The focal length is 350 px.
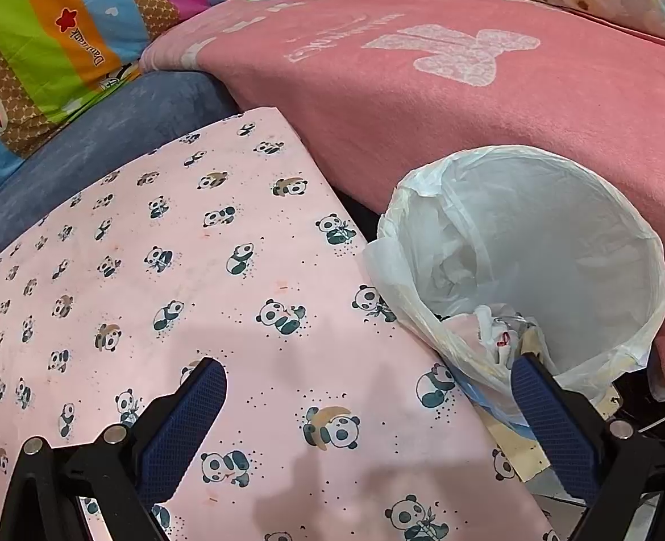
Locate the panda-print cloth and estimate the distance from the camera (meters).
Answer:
(191, 283), 0.288 meters

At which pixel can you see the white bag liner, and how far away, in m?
(475, 238), 0.372 m

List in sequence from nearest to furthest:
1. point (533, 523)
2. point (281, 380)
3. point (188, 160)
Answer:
point (533, 523), point (281, 380), point (188, 160)

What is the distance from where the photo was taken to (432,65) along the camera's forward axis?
375 mm

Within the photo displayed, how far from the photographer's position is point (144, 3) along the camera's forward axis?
0.689 meters

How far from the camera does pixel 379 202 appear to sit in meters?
0.524

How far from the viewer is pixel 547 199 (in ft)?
1.044

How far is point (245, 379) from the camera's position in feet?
0.747

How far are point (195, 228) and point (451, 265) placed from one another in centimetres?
28.8

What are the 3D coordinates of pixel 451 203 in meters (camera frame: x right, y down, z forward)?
(0.115, -0.065, 0.322)

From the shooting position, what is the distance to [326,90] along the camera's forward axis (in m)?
0.449

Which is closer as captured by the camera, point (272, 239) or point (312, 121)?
point (272, 239)

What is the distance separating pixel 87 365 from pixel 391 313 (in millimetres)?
274

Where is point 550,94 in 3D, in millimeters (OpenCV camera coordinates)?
(253, -209, 316)

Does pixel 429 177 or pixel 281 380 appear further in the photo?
pixel 429 177

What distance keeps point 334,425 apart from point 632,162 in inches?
14.03

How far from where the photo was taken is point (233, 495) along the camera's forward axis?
0.182 meters

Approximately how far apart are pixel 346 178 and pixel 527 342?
0.372 m

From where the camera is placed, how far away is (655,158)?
0.234 m
